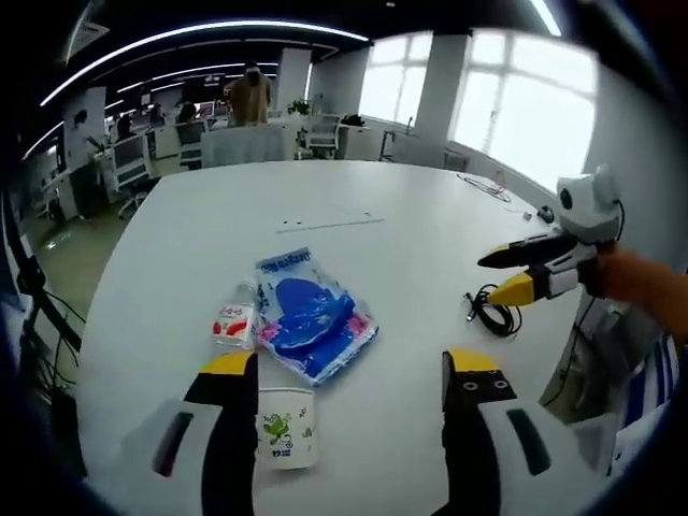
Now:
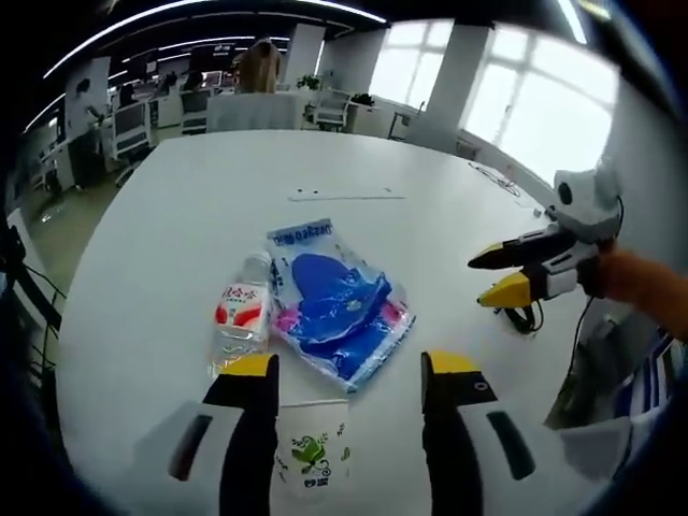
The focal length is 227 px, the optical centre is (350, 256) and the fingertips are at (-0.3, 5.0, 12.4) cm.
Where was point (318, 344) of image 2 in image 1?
[289, 348]
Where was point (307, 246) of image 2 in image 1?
[289, 272]
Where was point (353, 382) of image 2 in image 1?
[318, 378]
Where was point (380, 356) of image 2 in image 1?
[342, 359]
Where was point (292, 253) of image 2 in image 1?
[276, 278]
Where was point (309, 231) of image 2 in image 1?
[289, 259]
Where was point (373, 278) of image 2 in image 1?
[339, 296]
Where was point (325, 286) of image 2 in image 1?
[301, 304]
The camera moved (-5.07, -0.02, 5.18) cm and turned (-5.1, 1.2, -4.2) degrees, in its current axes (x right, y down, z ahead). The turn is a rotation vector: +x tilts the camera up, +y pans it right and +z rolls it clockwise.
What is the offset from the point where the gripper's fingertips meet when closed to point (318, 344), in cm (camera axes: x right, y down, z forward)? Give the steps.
Match in image 1: (289, 348)
Lens distortion: too large to triangulate
Depth by eye ~ 18.7 cm
Right of the camera ~ -2.8 cm
Down from the camera ~ 7.7 cm
From the fingertips = (right, down, depth) - fingertips = (-2.8, 7.7, 18.7) - (-0.3, 5.0, 12.4) = (-2.5, 2.7, 6.3) cm
Between the fingers? no
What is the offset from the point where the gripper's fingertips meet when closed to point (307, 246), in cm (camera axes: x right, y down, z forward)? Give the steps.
Match in image 1: (289, 272)
Lens distortion: too large to triangulate
Depth by eye ~ 32.3 cm
Right of the camera = (x - centre x) * depth / focal length = (307 - 350) * 32.3 / 227 = -6.1 cm
Down from the camera = (y - centre y) * depth / focal length = (246 - 256) * 32.3 / 227 = -1.4 cm
From the fingertips = (right, down, depth) - fingertips = (-6.1, -1.4, 32.3) - (-0.3, 5.0, 12.4) = (-5.8, -6.4, 19.9) cm
Between the fingers? no
